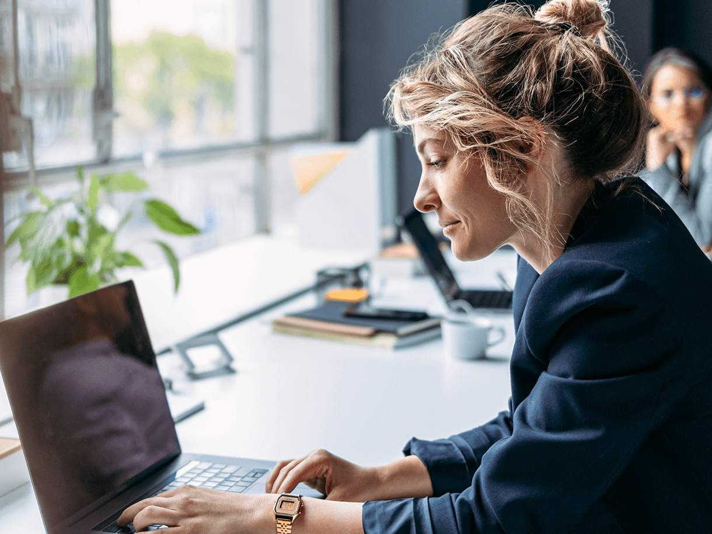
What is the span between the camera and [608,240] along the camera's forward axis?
840 mm

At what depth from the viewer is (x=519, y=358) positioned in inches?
36.1

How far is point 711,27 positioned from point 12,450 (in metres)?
3.57

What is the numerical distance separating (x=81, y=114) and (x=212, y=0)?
1380mm

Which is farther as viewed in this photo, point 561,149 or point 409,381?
point 409,381

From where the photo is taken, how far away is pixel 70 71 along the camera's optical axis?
7.53 feet

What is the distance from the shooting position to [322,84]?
166 inches

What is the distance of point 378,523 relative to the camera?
0.87 m

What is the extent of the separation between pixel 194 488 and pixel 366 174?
1972 millimetres

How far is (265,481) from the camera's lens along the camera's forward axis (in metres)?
1.12

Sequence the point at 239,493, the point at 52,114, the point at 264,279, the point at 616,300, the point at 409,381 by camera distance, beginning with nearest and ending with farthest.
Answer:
the point at 616,300 < the point at 239,493 < the point at 409,381 < the point at 52,114 < the point at 264,279

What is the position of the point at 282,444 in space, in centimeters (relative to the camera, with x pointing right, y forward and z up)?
(-12, 131, -29)

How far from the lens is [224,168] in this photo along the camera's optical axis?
363cm

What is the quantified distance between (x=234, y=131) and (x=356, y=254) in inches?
42.6

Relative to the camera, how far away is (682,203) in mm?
3060

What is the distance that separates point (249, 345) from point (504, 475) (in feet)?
3.86

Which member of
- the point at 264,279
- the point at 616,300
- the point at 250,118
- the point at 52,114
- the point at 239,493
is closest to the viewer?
the point at 616,300

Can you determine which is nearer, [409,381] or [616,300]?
[616,300]

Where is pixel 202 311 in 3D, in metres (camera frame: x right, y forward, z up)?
(-0.42, 2.20, -0.12)

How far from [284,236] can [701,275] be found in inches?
115

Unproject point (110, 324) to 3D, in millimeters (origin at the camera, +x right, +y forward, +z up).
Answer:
(-356, 1161, -83)

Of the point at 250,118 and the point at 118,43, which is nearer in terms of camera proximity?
the point at 118,43

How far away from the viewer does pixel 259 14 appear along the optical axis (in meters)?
3.66
